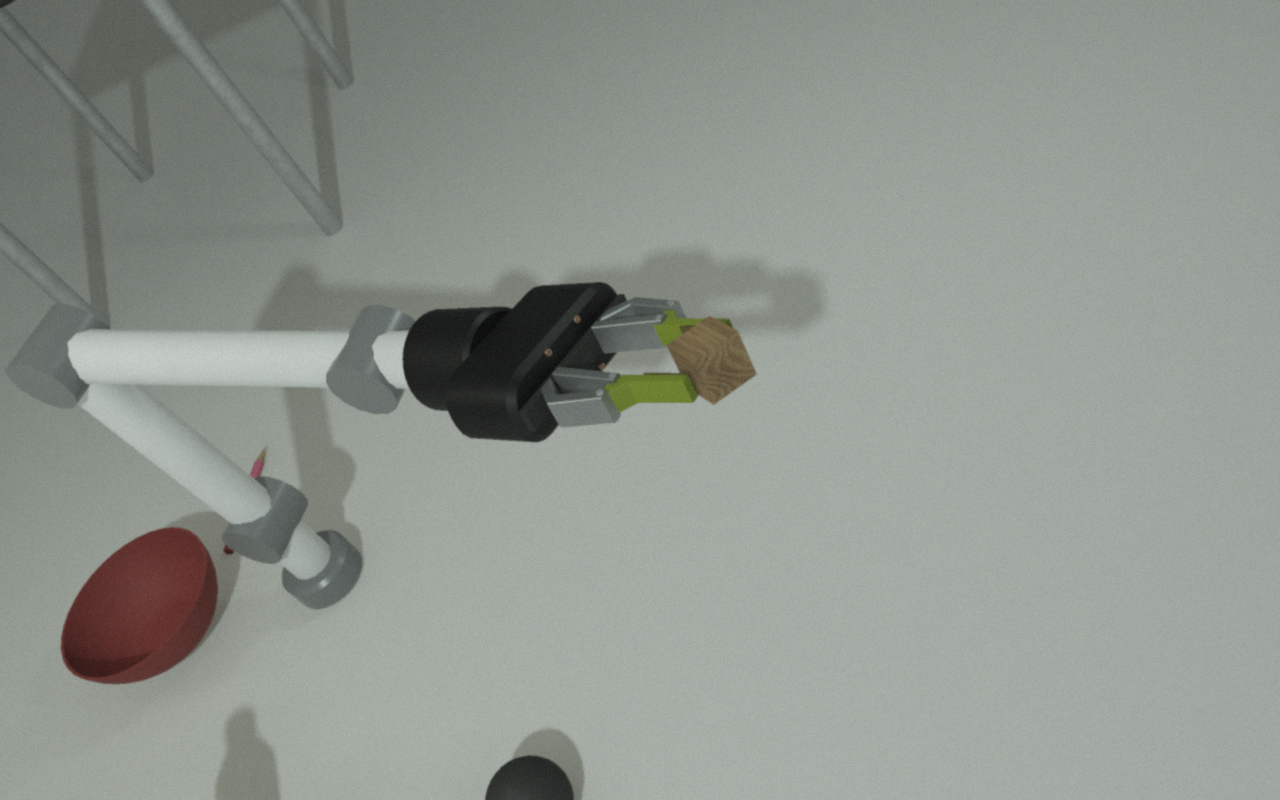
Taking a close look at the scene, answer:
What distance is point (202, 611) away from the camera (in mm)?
1078

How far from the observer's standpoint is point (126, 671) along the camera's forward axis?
1.044 metres

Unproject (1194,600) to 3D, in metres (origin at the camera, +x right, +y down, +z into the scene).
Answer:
(0.385, 0.139, 0.777)

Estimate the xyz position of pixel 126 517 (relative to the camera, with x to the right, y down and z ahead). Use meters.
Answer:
(-0.596, 0.136, 1.299)

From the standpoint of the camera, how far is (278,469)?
1.247m

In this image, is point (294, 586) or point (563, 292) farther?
point (294, 586)

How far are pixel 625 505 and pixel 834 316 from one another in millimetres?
270

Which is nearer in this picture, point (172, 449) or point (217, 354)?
point (217, 354)

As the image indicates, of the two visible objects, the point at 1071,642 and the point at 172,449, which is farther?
the point at 172,449

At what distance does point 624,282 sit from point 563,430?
0.654 feet

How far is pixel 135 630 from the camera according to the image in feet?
3.803

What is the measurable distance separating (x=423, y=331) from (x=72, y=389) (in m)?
0.302

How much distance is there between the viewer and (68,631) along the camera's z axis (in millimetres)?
1117

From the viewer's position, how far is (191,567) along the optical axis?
1167 millimetres

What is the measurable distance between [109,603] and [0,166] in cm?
134.5

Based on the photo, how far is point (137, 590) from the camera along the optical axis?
1.173 meters

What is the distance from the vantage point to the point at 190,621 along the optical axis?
1.063 m

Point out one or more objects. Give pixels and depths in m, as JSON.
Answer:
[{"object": "block", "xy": [712, 358], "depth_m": 0.628}]
